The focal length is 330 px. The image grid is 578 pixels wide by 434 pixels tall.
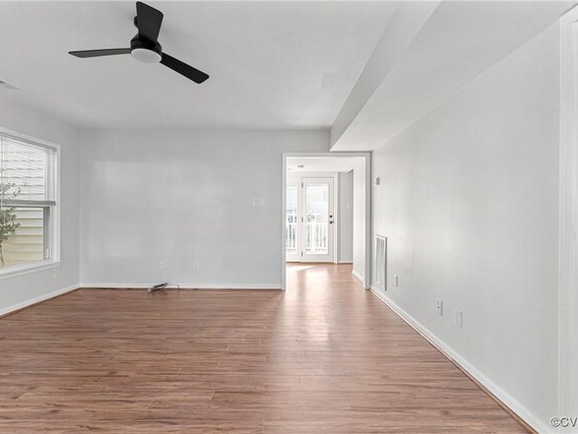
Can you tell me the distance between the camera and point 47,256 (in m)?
4.70

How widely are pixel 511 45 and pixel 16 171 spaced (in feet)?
17.0

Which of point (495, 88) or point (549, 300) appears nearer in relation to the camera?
point (549, 300)

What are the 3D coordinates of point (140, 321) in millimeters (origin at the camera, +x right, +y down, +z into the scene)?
(-1631, 1152, 3638)

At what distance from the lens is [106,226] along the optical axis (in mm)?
5250

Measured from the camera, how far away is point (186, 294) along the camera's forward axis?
488 centimetres

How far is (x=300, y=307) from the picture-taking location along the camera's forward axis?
421 cm

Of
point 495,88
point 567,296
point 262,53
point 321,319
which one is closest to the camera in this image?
point 567,296

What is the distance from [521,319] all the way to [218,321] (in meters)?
2.79

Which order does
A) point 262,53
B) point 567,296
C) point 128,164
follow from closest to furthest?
point 567,296 → point 262,53 → point 128,164

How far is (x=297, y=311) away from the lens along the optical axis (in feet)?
13.2

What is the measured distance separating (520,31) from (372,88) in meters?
1.08

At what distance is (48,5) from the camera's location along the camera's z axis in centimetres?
212

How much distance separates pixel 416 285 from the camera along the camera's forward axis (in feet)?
11.4

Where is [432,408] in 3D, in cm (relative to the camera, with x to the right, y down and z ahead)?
(88, 118, 204)

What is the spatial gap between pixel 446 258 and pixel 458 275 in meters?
0.23

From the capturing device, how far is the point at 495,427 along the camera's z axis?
1852 mm

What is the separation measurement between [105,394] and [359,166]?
510 cm

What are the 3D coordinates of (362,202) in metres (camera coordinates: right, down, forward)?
(1.27, -0.25, 5.76)

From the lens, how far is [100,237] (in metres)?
5.25

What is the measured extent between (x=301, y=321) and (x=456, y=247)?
181cm

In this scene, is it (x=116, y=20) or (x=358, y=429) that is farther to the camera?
(x=116, y=20)

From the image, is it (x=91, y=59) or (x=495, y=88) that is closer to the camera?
(x=495, y=88)
